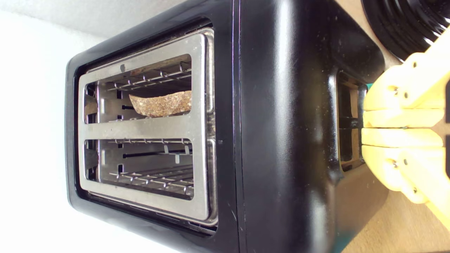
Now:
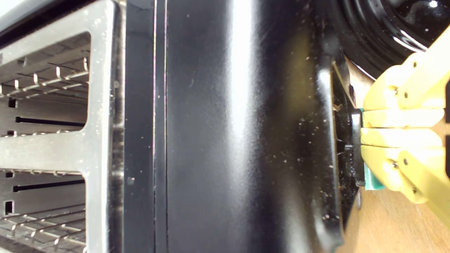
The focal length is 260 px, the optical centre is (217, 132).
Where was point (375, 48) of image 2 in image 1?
[410, 36]
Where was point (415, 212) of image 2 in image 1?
hidden
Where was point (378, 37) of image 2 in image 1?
[413, 27]
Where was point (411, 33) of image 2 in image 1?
[442, 22]
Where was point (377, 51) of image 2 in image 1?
[411, 39]
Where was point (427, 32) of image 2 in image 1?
out of view
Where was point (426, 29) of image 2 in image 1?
out of view
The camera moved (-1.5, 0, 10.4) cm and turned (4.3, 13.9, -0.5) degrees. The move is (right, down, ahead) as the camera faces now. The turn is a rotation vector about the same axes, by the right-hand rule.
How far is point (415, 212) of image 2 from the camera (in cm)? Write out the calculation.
Match in image 1: hidden, so can't triangulate
Estimated depth ≈ 28.8 cm
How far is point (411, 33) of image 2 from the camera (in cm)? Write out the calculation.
Match in image 1: (442, 22)
Lens distortion: too large to triangulate
Estimated depth ≈ 29.3 cm
